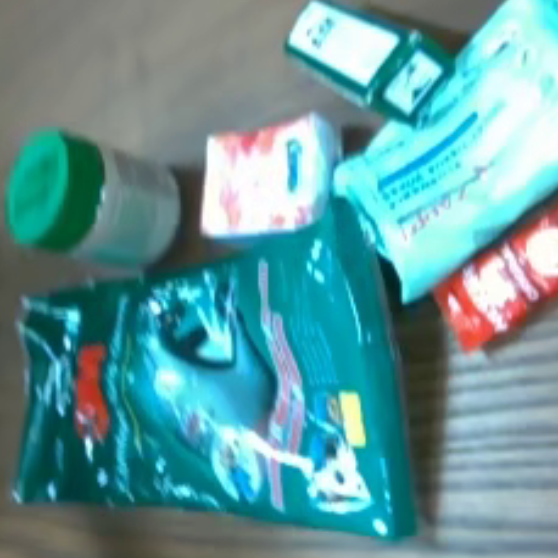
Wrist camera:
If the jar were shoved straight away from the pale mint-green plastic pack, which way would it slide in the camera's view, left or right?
left

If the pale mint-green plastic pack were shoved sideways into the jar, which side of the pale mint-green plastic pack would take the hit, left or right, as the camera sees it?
left

